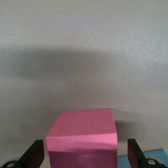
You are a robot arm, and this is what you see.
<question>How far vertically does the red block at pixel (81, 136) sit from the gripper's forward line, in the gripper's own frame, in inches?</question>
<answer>Up: 1.0 in.</answer>
